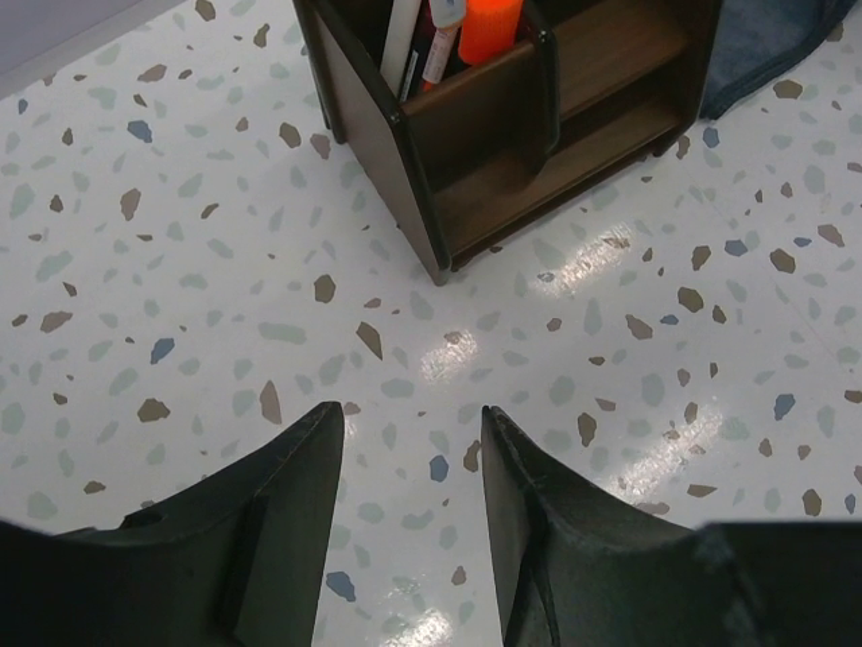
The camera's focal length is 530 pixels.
Where should a text box go to avoid covering the dark blue cloth at (764, 37), left or right? -> left
Is a leftward sweep from the image centre the one that risks meeting the dark blue cloth at (764, 37)? -> no
